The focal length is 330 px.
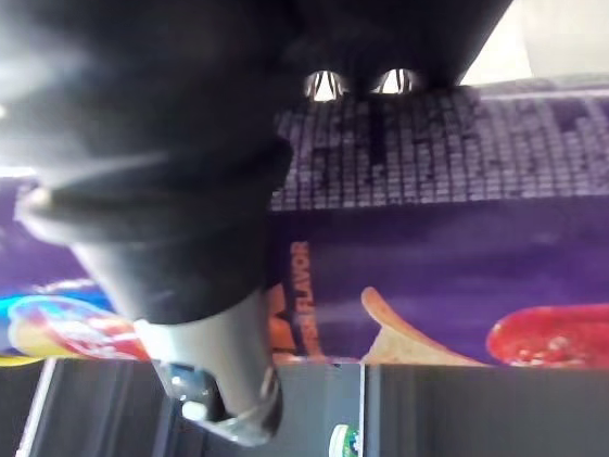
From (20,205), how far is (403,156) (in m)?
0.092

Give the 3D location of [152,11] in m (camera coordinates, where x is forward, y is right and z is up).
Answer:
(0.039, -0.018, 0.026)

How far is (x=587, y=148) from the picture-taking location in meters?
0.068

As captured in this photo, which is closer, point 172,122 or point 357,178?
point 172,122

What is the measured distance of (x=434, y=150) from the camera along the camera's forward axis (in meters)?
0.073

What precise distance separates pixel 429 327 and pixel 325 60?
64mm

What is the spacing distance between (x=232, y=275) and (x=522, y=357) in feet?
0.233

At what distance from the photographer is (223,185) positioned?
0.176 ft

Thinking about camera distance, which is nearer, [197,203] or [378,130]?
[197,203]

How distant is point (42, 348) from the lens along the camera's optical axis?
9.6cm

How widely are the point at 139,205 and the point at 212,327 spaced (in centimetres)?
2.9

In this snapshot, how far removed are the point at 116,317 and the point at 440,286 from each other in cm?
8.1

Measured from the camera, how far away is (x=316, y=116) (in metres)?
0.081

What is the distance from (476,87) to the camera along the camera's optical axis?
3.18 inches

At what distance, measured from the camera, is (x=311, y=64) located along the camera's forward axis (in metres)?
0.066

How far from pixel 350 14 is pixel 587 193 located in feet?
0.189

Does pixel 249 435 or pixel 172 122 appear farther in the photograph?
pixel 249 435

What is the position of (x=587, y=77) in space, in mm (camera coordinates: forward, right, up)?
(80, 68, 36)

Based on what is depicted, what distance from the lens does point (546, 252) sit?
0.220 feet

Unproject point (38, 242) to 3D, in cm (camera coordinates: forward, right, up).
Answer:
(7.8, -6.5, -0.3)

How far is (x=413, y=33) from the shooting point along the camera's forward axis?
0.224ft
